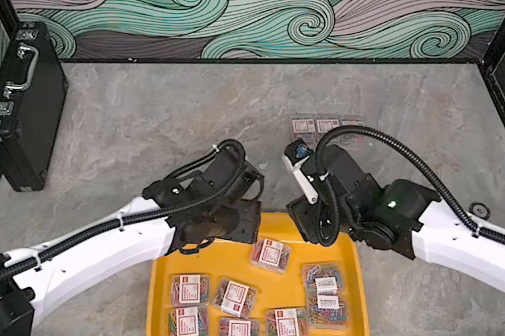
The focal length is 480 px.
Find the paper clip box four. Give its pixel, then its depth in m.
(188, 291), 0.840 m
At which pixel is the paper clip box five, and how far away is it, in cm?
(233, 297), 83.0 cm
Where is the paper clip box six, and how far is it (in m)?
(184, 322), 0.807 m
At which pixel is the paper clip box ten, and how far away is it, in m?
(324, 311), 0.827 m
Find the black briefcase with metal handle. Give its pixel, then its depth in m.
(20, 125), 0.866 m
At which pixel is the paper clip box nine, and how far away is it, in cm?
(319, 279), 85.5 cm
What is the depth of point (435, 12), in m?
1.17
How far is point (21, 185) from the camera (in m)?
0.96
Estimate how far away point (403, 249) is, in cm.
56.2
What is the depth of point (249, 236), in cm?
73.4
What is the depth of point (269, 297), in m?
0.84
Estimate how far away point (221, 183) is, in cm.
63.4
